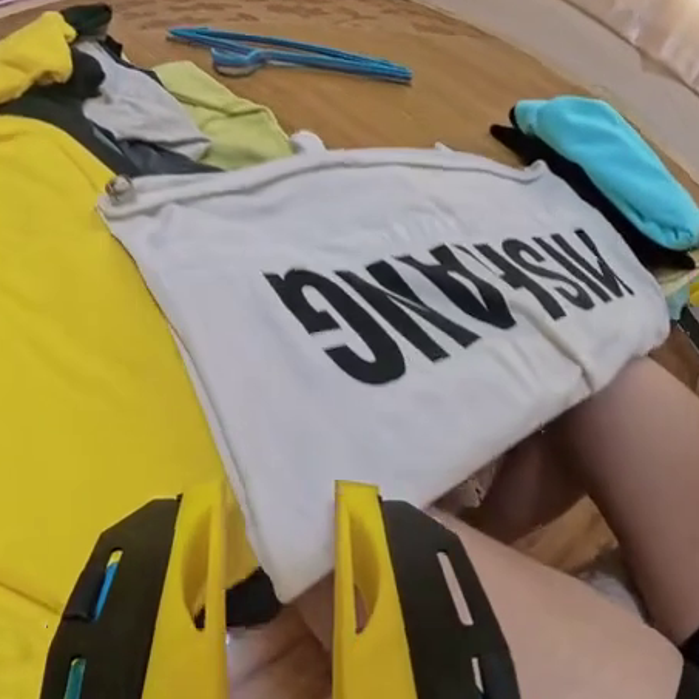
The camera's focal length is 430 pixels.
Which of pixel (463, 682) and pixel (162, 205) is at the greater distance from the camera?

pixel (162, 205)

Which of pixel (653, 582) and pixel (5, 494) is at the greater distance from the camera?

pixel (653, 582)

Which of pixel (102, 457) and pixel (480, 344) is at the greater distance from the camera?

pixel (480, 344)

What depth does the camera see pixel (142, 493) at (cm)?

19.0

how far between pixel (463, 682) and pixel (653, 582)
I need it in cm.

37.7

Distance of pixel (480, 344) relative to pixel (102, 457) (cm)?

24.4

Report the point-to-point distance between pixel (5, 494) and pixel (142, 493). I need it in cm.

7.1

